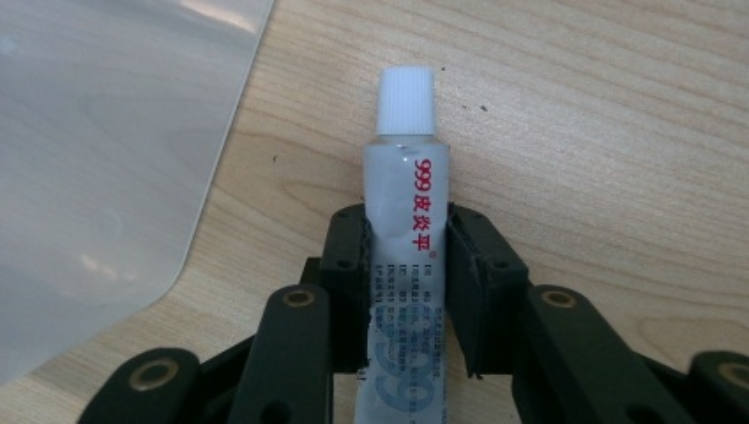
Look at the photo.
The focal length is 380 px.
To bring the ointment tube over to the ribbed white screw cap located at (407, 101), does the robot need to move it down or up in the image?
up

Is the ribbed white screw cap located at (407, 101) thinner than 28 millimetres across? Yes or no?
yes

